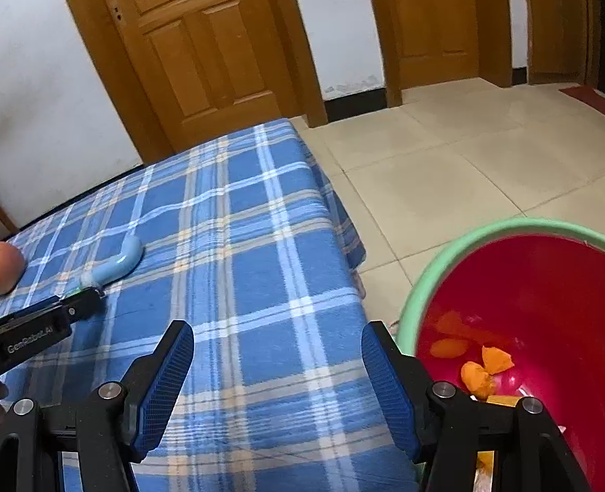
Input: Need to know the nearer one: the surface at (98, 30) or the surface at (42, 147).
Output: The surface at (98, 30)
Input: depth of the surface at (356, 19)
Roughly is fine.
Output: Roughly 1.22 metres
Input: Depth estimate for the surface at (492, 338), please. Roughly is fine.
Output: Roughly 0.31 metres
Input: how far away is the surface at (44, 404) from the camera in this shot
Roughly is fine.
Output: Roughly 0.16 metres
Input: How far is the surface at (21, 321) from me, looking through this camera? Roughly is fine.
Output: Roughly 0.12 metres
